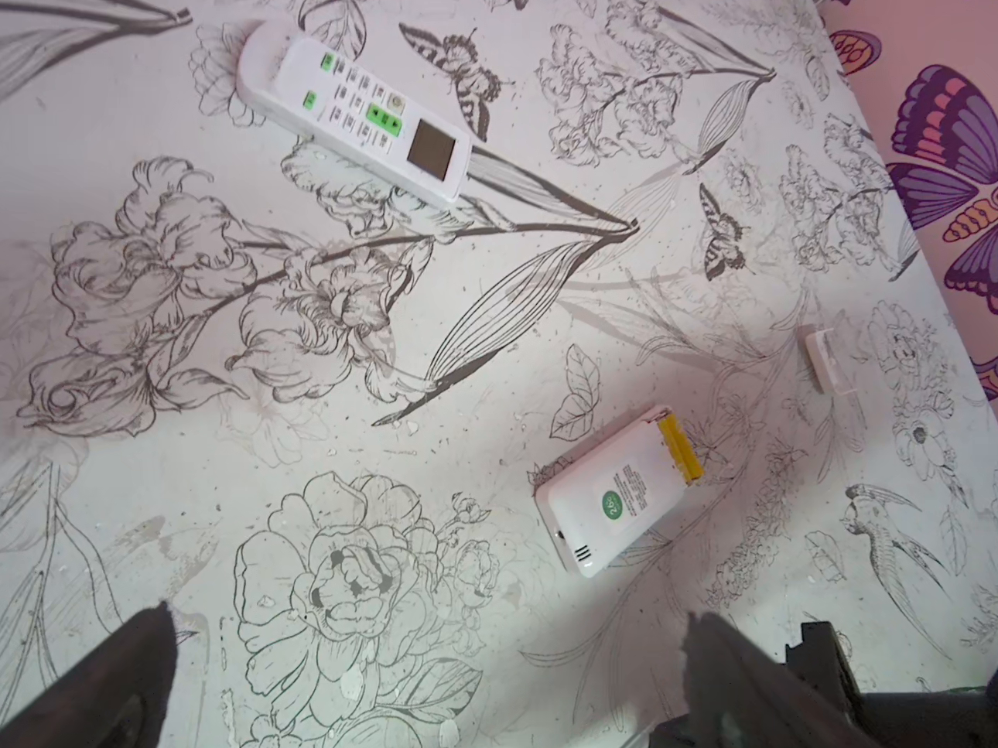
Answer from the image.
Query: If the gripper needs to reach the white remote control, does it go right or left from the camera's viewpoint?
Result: left
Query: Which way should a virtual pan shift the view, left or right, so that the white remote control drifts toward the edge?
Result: right
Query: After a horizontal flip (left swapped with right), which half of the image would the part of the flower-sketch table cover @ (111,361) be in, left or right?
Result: right
